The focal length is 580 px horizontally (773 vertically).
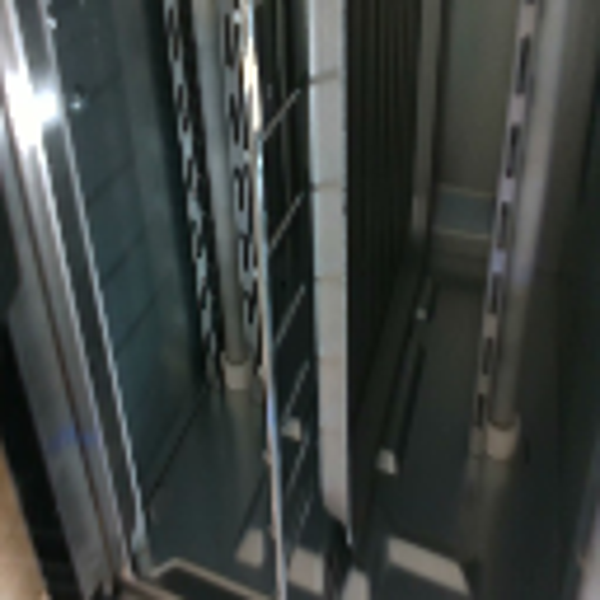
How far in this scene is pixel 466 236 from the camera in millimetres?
370

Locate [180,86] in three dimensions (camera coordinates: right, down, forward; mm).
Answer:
(-51, -68, 248)

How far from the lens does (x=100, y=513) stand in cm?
22.6

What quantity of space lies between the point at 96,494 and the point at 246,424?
0.080 m

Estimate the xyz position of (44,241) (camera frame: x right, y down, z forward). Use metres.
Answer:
(-0.079, -0.013, 0.179)

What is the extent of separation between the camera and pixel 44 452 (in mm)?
198

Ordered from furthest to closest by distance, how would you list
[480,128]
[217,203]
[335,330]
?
[480,128] → [217,203] → [335,330]

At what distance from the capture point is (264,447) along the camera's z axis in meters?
0.275

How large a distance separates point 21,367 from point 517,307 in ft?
0.618

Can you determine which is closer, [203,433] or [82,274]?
[82,274]

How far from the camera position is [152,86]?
235 mm

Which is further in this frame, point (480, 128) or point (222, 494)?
point (480, 128)

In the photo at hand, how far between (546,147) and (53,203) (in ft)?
0.562

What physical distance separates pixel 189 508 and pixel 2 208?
0.419 ft

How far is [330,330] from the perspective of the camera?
190mm

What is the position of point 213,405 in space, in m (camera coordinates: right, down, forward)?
(-0.044, 0.040, 0.290)

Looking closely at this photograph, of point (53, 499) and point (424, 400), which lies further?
point (424, 400)

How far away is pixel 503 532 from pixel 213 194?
0.166m

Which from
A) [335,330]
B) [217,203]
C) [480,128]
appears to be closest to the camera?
[335,330]

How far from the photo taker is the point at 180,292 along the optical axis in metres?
0.271

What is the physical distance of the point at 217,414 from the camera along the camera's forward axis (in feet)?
0.939

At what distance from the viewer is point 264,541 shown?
244 mm
